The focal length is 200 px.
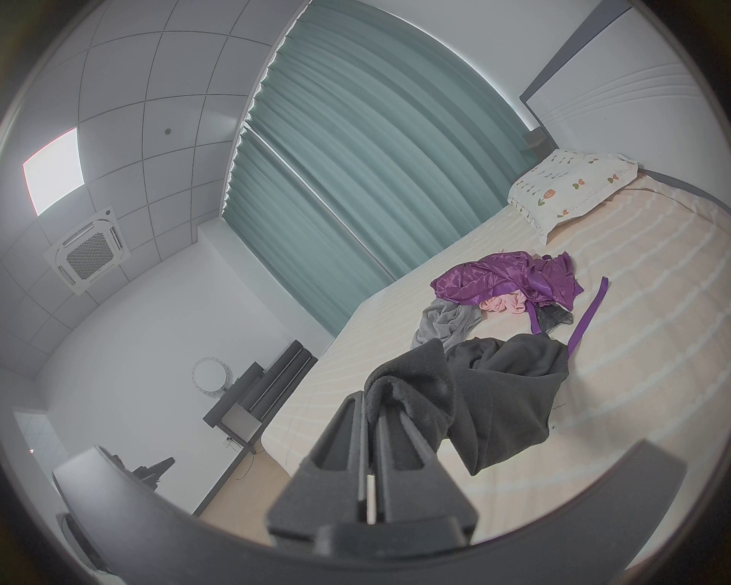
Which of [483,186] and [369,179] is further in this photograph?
[369,179]

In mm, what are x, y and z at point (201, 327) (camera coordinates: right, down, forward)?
(-2327, 491, 2296)

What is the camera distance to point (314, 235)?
7.058 ft

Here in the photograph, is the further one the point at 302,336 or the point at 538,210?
the point at 302,336

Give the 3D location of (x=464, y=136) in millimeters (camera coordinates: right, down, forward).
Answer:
(702, -1106, 1071)

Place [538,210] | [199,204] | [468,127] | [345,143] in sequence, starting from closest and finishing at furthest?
[538,210] < [468,127] < [345,143] < [199,204]

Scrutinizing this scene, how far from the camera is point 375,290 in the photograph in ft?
7.279

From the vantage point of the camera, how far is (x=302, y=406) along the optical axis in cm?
93.7

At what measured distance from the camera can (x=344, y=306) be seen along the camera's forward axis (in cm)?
261.6

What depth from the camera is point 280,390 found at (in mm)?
2366

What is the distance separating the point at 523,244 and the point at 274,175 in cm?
236.3

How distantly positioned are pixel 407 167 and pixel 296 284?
2128 millimetres

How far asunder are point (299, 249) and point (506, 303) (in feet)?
7.705

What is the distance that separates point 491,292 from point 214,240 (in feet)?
11.432

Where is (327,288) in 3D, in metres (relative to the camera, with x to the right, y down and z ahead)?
(-0.489, -0.052, 2.558)

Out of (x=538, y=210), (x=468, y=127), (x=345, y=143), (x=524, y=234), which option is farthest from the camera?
(x=345, y=143)

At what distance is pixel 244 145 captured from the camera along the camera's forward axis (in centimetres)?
181.6

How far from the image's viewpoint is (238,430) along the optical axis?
2026 mm

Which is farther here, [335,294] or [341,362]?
[335,294]

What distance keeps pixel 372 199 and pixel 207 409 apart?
10.539 ft

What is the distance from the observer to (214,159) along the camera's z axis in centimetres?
176.9

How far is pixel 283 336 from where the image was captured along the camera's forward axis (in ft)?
9.502

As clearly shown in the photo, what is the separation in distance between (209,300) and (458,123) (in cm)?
357.0
